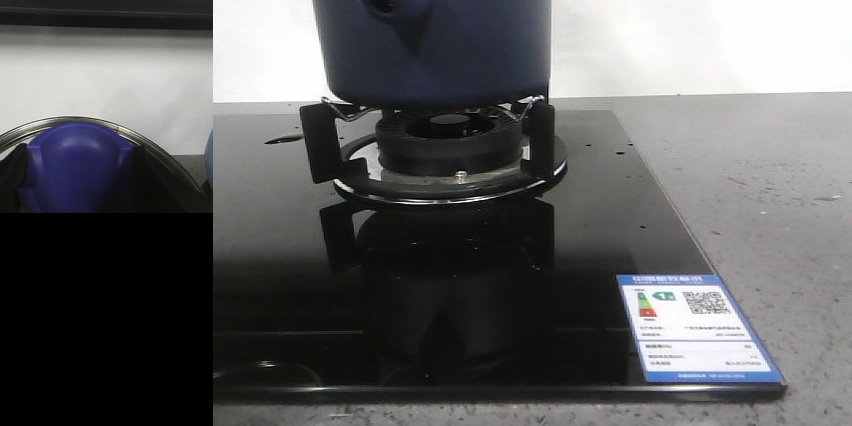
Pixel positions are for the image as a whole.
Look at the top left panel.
how far should the hand go to the side and up or down to be in front of the rounded blue knob located at 79,170
(in cm) Leave out the unit. Use signs: + is right and up.
Answer: (-0.1, -0.4)
Guess how far the rounded blue knob located at 79,170 is from the lens. (in cm) Leave out the unit.
Answer: 11.4
